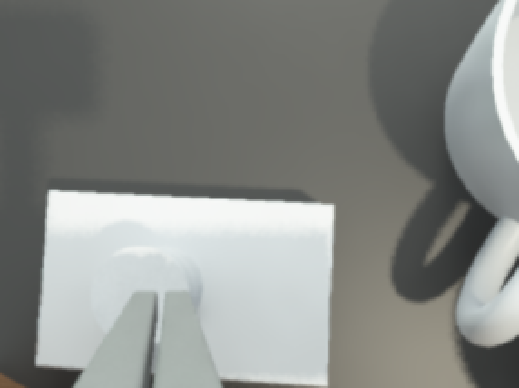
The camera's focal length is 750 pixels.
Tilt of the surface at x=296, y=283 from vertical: 90°
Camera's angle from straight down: 4°
